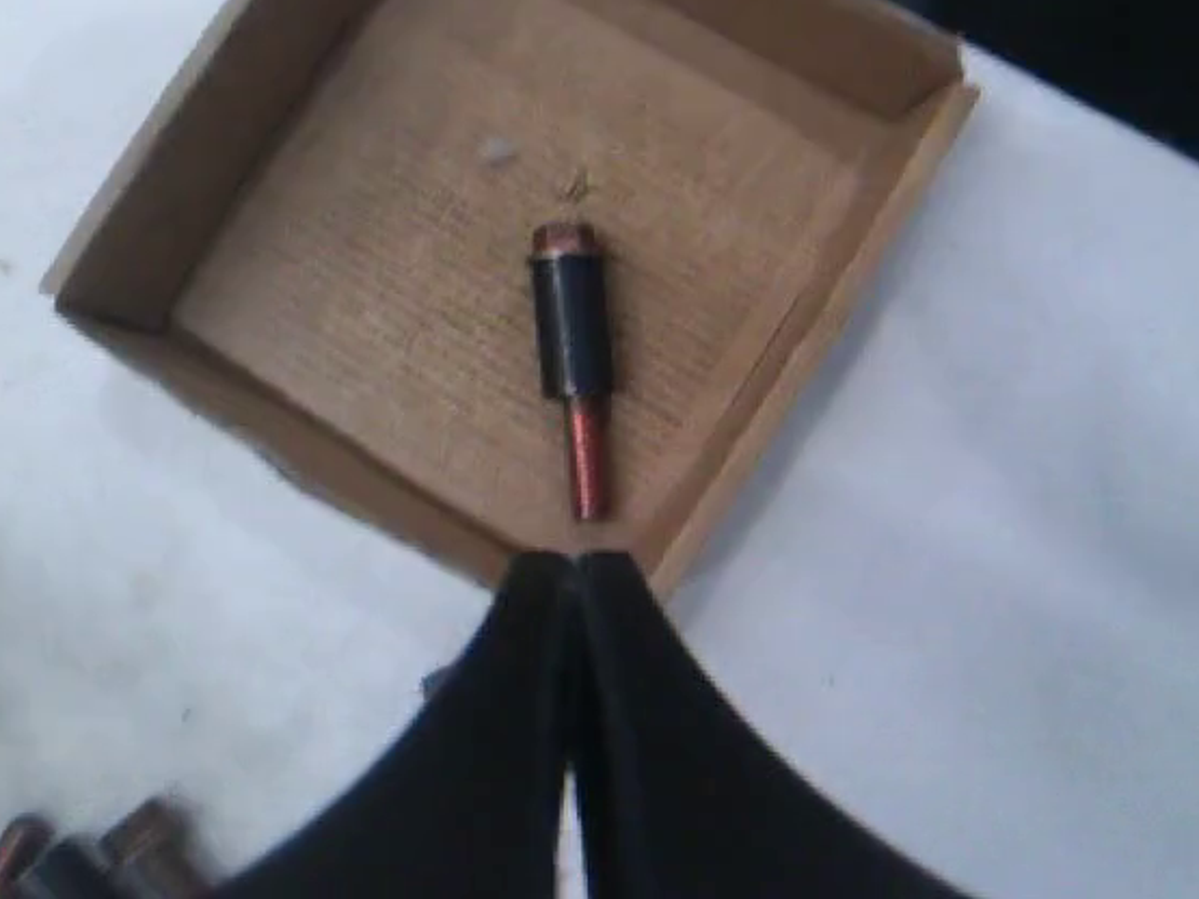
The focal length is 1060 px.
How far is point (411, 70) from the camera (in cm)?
28.5
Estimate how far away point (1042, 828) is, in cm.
24.9
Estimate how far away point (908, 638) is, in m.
0.257
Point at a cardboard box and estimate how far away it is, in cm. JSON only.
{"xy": [301, 249], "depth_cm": 28.0}
